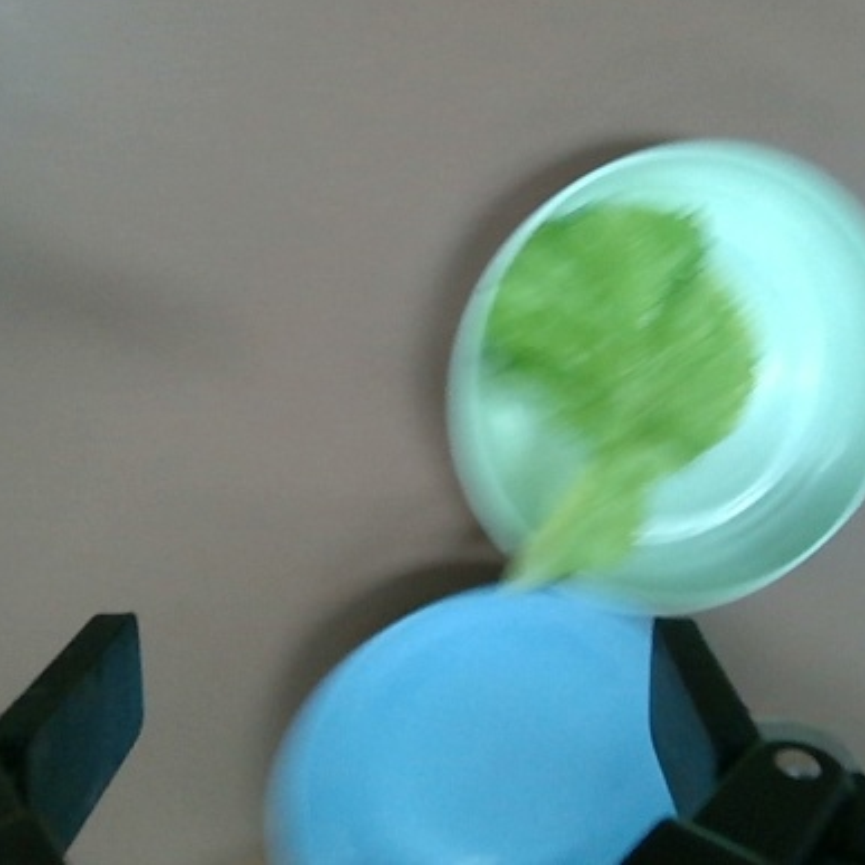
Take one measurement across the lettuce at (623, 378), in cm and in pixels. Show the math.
Actual size ≈ 13.9 cm
Endpoints: (602, 205), (642, 531)
Apparent size = sqrt((642 - 602)^2 + (531 - 205)^2) = 328 px
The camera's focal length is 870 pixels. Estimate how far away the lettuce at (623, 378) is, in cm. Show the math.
Depth = focal length * actual size / apparent size = 870 * 13.9 / 328 = 36.9 cm
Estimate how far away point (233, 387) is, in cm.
35.8
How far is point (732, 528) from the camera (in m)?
0.389
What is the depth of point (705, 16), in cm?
36.1
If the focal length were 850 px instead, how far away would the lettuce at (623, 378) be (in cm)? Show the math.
Depth = focal length * actual size / apparent size = 850 * 13.9 / 328 = 36.0 cm
